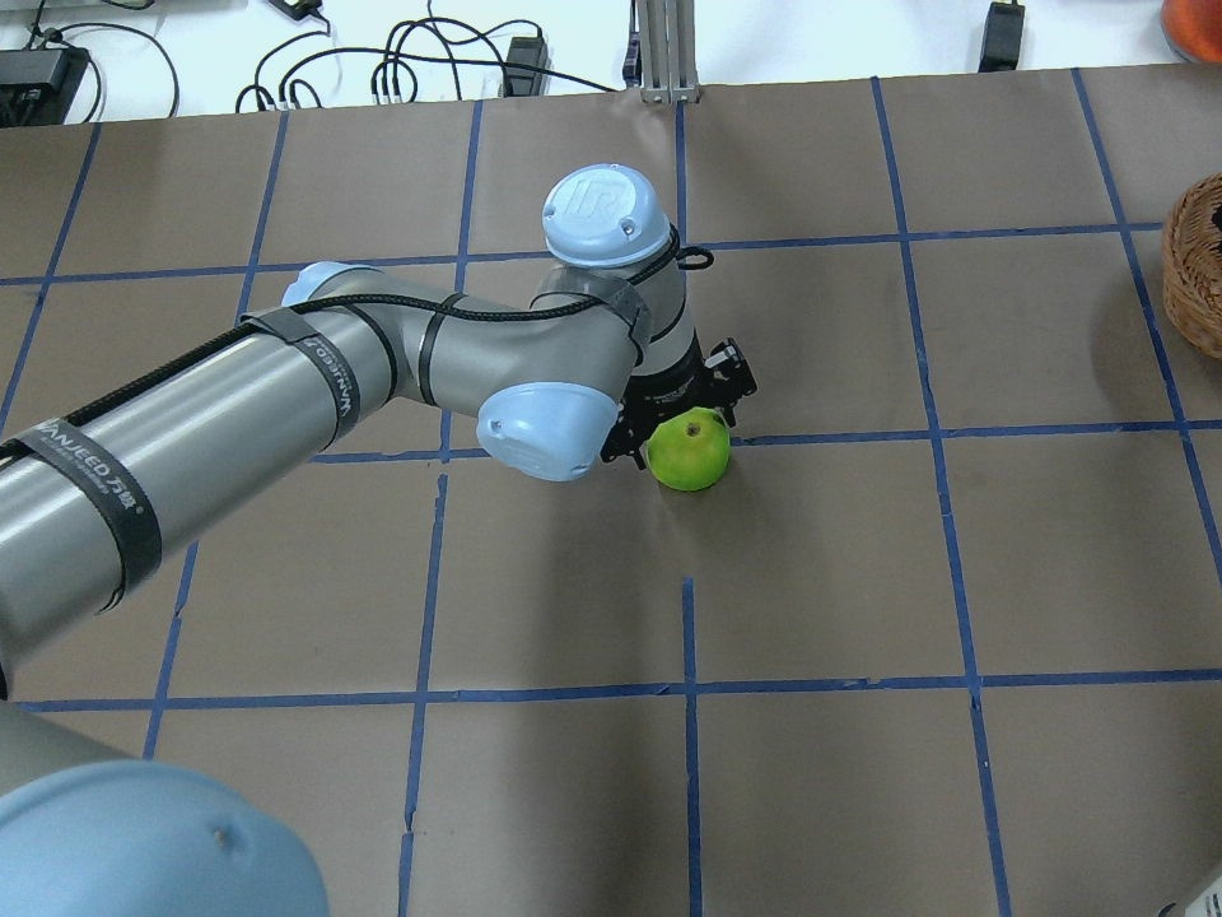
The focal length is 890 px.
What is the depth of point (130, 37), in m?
1.292
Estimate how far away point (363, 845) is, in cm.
74.5
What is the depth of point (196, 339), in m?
0.971
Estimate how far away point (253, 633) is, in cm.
82.9
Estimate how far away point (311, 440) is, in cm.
47.5
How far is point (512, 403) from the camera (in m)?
0.508
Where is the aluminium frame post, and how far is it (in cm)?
(667, 40), 98.6 cm
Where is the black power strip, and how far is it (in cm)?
(525, 50), 119.6 cm
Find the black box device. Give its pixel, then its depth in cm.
(1, 88), 122.6 cm
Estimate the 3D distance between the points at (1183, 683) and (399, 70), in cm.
114.7
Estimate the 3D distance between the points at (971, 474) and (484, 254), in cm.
57.0
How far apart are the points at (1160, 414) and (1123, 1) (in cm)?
68.6
